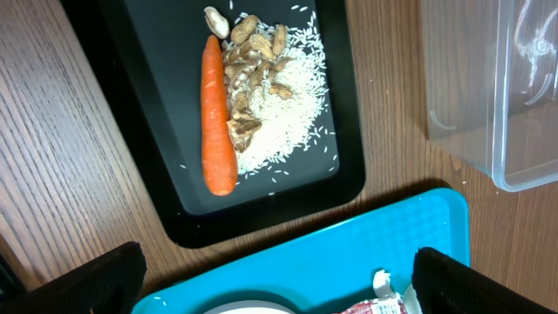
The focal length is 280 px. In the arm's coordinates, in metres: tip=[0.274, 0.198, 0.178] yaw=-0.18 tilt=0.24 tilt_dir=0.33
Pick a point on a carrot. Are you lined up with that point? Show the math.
Carrot: pixel (218, 149)
Where the gripper would land: (240, 137)
Gap right in the image ≈ -0.019 m
Gap up in the image ≈ -0.009 m
Image right, in the arm's axes = (cos(yaw), sin(yaw)) = (cos(-0.18), sin(-0.18)) = (0.984, -0.179)
Image up, in the arm's axes = (-sin(yaw), cos(yaw)) = (0.179, 0.984)
Move = gap right · image right + gap up · image up = -0.019 · (0.984, -0.179) + (-0.009) · (0.179, 0.984) = (-0.020, -0.005) m
New position = tip + move = (0.274, 0.198) + (-0.020, -0.005) = (0.254, 0.193) m
Distance to move = √((-0.020)² + (-0.005)²) = 0.021 m
Lined up (within 0.02 m)? 0.021 ≥ 0.02, so no
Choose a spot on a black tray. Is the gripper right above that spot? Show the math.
Black tray: pixel (142, 36)
Where the gripper would land: (240, 137)
Gap right in the image ≈ -0.073 m
Gap up in the image ≈ 0.080 m
Image right, in the arm's axes = (cos(yaw), sin(yaw)) = (cos(-0.18), sin(-0.18)) = (0.984, -0.179)
Image up, in the arm's axes = (-sin(yaw), cos(yaw)) = (0.179, 0.984)
Move = gap right · image right + gap up · image up = -0.073 · (0.984, -0.179) + 0.080 · (0.179, 0.984) = (-0.058, 0.092) m
New position = tip + move = (0.274, 0.198) + (-0.058, 0.092) = (0.216, 0.290) m
Distance to move = √((-0.058)² + 0.092²) = 0.109 m
Lined up (within 0.02 m)? 0.109 ≥ 0.02, so no
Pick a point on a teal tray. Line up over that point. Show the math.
Teal tray: pixel (309, 275)
Where the gripper would land: (240, 137)
Gap right in the image ≈ 0.078 m
Gap up in the image ≈ -0.186 m
Image right, in the arm's axes = (cos(yaw), sin(yaw)) = (cos(-0.18), sin(-0.18)) = (0.984, -0.179)
Image up, in the arm's axes = (-sin(yaw), cos(yaw)) = (0.179, 0.984)
Move = gap right · image right + gap up · image up = 0.078 · (0.984, -0.179) + (-0.186) · (0.179, 0.984) = (0.043, -0.197) m
New position = tip + move = (0.274, 0.198) + (0.043, -0.197) = (0.317, 0.001) m
Distance to move = √(0.043² + (-0.197)²) = 0.202 m
Lined up already (within 0.02 m)? 0.202 ≥ 0.02, so no
